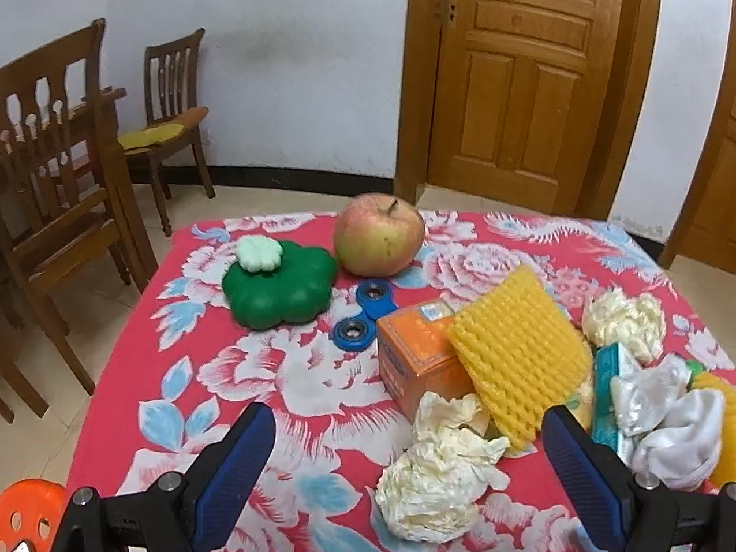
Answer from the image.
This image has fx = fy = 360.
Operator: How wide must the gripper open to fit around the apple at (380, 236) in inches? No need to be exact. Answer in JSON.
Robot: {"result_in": 3}
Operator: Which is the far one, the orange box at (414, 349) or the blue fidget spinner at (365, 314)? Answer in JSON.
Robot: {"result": "blue fidget spinner"}
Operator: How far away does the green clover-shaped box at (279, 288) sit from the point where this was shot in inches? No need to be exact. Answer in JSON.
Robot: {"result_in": 10}
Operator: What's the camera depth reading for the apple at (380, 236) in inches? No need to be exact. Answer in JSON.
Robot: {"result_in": 10}
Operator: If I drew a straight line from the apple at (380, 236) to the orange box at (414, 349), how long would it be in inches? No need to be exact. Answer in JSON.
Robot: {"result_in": 4}
